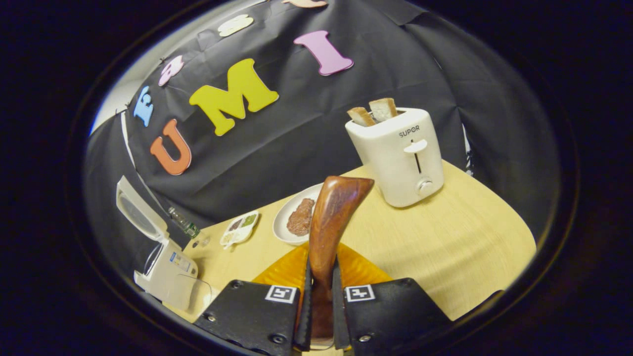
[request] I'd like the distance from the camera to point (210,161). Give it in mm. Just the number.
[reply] 668
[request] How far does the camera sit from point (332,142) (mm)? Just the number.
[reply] 650
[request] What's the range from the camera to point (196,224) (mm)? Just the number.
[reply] 753
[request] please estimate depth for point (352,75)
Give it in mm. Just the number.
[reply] 491
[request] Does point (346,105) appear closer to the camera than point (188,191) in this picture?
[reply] Yes.
